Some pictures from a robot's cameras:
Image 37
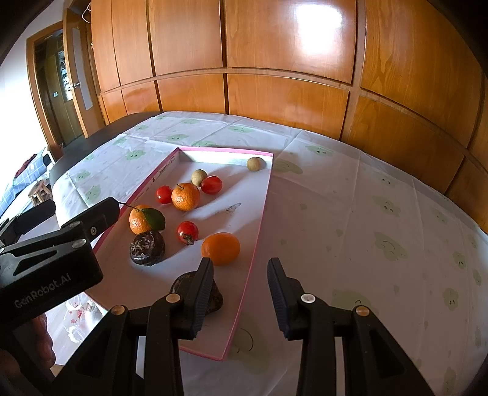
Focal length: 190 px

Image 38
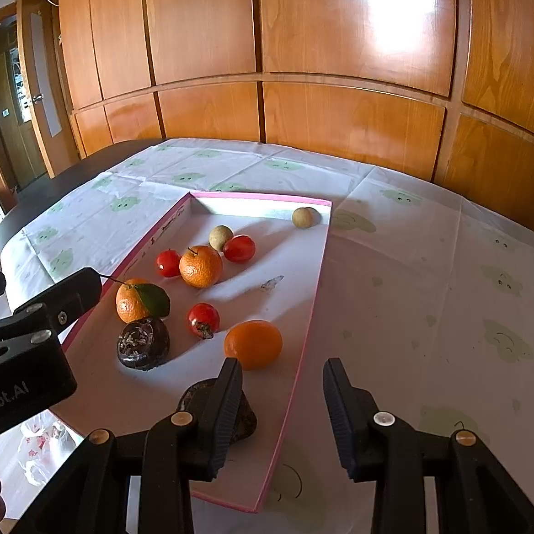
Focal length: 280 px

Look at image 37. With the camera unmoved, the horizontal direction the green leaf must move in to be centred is right.
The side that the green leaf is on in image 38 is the left.
